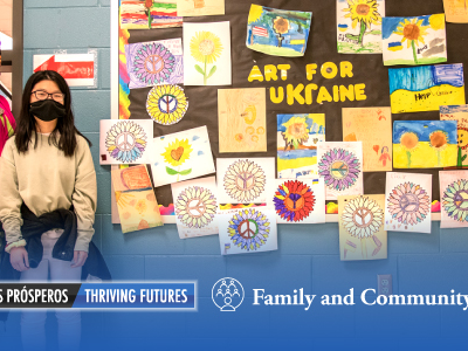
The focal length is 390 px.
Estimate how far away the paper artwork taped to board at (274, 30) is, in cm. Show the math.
Edges: (246, 27), (308, 35)
Real span ~ 29.1 cm
Span in the image = sqrt((308 - 246)**2 + (35 - 27)**2) = 63 px
Distance from the camera = focal length * real span / span in the image = 390 * 29.1 / 63 = 180.1 cm
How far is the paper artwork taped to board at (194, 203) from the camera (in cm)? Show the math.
Edges: (192, 179), (200, 236)
Real span ~ 26.9 cm
Span in the image = sqrt((200 - 192)**2 + (236 - 179)**2) = 58 px
Distance from the camera = focal length * real span / span in the image = 390 * 26.9 / 58 = 180.9 cm
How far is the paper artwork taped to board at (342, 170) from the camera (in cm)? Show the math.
Edges: (336, 141), (336, 199)
Real span ~ 27.0 cm
Span in the image = 199 - 141 = 58 px
Distance from the camera = focal length * real span / span in the image = 390 * 27.0 / 58 = 181.6 cm
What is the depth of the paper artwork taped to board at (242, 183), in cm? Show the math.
Edges: (216, 177), (275, 177)
Real span ~ 27.4 cm
Span in the image = 275 - 216 = 59 px
Distance from the camera = focal length * real span / span in the image = 390 * 27.4 / 59 = 181.1 cm
